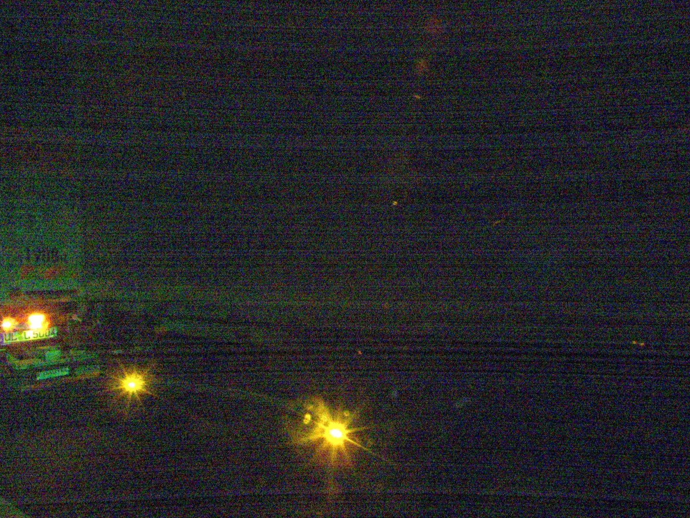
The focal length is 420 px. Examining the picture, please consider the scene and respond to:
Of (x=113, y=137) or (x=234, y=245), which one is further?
(x=113, y=137)

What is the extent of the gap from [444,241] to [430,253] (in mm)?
146

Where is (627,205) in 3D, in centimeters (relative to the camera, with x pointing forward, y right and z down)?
(145, 100, -18)

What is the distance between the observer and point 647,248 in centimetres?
122

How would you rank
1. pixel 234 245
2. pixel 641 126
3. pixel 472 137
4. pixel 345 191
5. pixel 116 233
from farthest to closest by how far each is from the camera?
1. pixel 116 233
2. pixel 234 245
3. pixel 345 191
4. pixel 472 137
5. pixel 641 126

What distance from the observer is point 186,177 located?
264cm

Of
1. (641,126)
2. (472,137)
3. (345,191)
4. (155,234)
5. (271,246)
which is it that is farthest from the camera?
(155,234)

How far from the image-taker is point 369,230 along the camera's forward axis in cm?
181

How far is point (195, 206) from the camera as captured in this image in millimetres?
2601

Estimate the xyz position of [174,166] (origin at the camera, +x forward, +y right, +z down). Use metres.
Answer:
(2.72, -1.06, -0.55)

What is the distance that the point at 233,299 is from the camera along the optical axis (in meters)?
2.25

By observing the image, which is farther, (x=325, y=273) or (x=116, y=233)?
(x=116, y=233)

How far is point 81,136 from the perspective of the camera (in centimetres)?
327

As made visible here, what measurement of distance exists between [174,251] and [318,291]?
1.03 m

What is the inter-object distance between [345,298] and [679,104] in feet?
4.66

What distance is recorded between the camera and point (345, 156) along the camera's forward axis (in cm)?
196

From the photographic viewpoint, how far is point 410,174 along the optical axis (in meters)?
1.70

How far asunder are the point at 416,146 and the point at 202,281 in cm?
150

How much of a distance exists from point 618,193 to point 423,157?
69cm

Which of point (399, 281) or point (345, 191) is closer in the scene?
point (399, 281)

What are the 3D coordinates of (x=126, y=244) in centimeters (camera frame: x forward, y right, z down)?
(289, -144, -9)

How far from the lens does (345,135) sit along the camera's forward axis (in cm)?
196

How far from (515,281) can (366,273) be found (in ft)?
2.14
